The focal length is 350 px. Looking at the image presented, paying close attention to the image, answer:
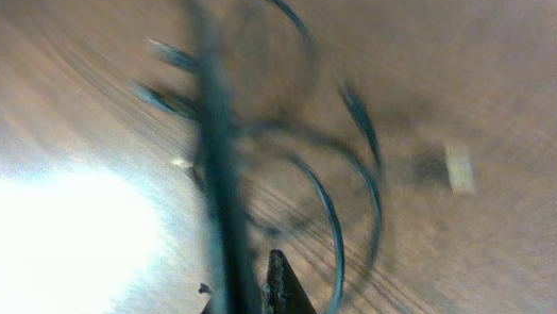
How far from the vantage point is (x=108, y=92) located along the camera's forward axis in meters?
0.387

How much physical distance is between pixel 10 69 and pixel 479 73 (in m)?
0.565

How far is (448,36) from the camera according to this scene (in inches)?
11.12

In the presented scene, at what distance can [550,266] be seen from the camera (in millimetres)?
236

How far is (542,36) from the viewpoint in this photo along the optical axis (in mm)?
262

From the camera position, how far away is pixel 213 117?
336 millimetres

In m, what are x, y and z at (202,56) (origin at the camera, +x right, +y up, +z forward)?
(-0.080, 0.105, 0.355)

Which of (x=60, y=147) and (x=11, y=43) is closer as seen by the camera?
(x=60, y=147)

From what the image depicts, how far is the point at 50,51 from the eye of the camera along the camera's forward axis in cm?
43.5

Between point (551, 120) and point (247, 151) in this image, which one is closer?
point (551, 120)

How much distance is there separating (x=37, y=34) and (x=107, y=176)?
0.836ft

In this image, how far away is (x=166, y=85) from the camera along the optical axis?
0.363 meters

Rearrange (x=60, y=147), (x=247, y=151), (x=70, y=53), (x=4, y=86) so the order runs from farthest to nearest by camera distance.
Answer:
(x=4, y=86), (x=70, y=53), (x=60, y=147), (x=247, y=151)

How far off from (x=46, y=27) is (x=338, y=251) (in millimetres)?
476

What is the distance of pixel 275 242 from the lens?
0.295 m

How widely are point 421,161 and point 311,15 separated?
6.53 inches

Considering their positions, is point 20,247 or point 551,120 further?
point 20,247

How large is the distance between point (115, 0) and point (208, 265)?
1.122ft

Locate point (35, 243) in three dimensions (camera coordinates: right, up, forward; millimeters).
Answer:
(-279, -99, 380)

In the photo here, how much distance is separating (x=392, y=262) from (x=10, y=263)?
1.381 ft

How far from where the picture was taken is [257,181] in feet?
1.016

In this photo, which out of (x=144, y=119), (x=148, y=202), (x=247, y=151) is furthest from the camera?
(x=144, y=119)

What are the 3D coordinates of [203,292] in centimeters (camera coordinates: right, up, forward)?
(-6.7, -12.0, 30.6)
